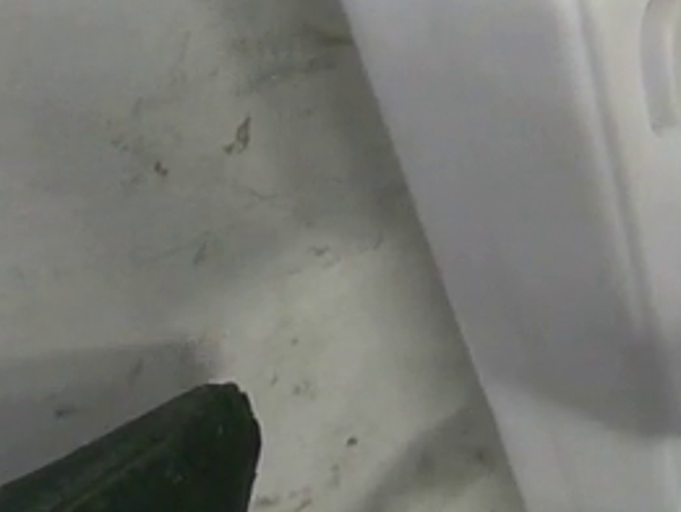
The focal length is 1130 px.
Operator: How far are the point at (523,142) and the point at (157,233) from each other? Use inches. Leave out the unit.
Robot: 2
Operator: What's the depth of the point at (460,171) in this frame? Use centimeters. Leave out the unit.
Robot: 13
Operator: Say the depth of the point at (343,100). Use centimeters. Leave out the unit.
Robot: 16
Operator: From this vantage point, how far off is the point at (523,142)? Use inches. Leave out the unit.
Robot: 5
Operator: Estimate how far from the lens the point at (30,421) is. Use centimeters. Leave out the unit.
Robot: 15
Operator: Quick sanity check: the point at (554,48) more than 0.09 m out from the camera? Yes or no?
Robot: Yes.
